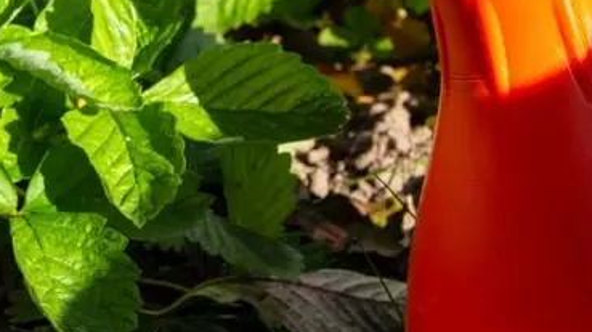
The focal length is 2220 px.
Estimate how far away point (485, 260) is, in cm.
64.1
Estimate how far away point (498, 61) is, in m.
0.633
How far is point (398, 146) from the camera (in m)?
0.897
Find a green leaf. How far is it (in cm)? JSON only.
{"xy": [251, 97], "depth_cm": 73.7}
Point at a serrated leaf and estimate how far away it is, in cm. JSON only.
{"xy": [331, 311], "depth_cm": 74.9}
